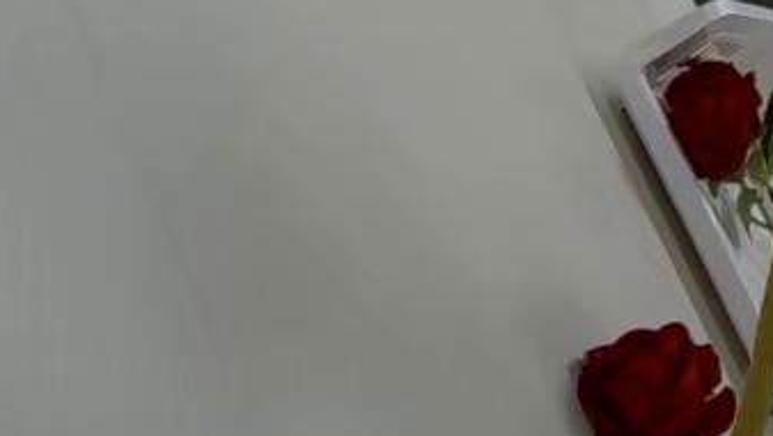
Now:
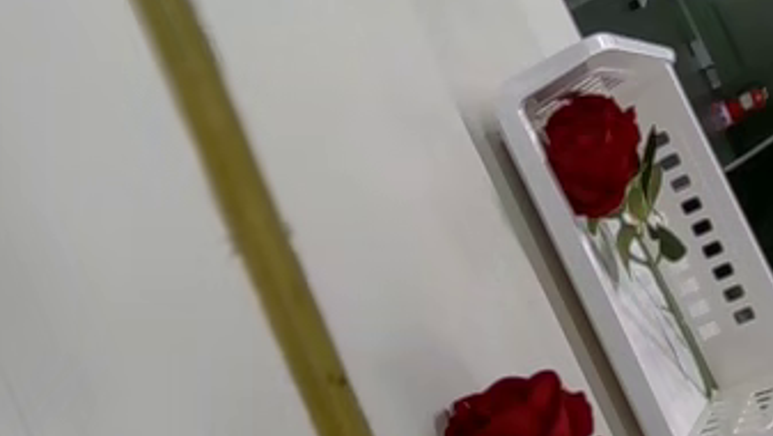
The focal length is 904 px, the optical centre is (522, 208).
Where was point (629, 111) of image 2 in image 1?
[749, 76]
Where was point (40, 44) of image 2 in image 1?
[215, 18]
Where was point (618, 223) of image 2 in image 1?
[738, 188]
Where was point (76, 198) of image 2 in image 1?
[252, 155]
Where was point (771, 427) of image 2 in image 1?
out of view
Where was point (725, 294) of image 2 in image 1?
out of view
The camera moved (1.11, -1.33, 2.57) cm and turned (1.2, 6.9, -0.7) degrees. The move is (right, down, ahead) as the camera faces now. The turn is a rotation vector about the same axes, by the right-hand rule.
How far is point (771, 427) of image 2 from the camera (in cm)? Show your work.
Match in image 1: out of view, so can't triangulate
Depth by eye ≈ 75.2 cm
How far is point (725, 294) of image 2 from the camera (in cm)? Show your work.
Match in image 1: out of view, so can't triangulate
Depth by eye ≈ 92.6 cm
